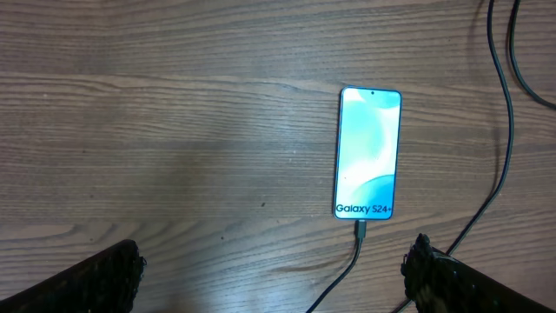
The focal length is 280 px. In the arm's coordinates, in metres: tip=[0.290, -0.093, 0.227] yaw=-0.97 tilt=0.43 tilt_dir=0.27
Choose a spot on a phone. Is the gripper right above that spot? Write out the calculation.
Phone: at (369, 105)
Going straight down, the gripper lands at: (248, 176)
Gap right in the picture ≈ 0.142 m
Gap up in the picture ≈ 0.083 m
Picture right, in the arm's axes = (cos(yaw), sin(yaw)) = (cos(-0.97), sin(-0.97)) = (0.565, -0.825)
Picture up, in the arm's axes = (-sin(yaw), cos(yaw)) = (0.825, 0.565)
Move = gap right * picture right + gap up * picture up = 0.142 * (0.565, -0.825) + 0.083 * (0.825, 0.565) = (0.149, -0.070) m
New position = tip + move = (0.290, -0.093) + (0.149, -0.070) = (0.439, -0.163) m
Distance to move = sqrt(0.149^2 + (-0.070)^2) = 0.165 m
Lined up (within 0.02 m)? 0.165 >= 0.02, so no
